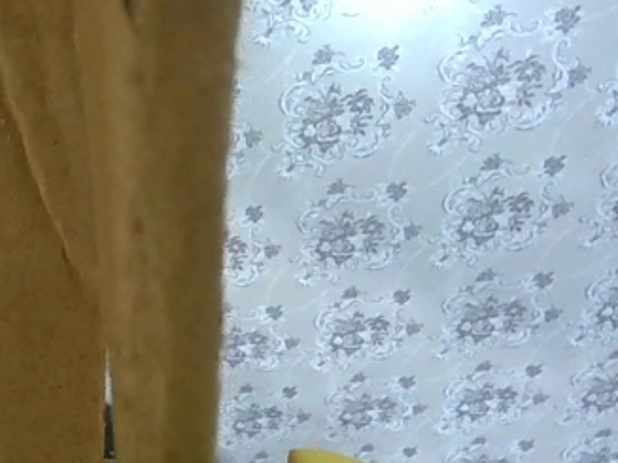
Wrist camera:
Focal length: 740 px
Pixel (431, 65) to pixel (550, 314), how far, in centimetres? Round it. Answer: roughly 20 cm
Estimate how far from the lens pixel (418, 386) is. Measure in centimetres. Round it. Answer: roughly 56 cm
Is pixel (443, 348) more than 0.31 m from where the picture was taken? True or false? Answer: true
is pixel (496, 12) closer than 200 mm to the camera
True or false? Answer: false
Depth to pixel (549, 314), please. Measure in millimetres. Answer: roughly 506 mm
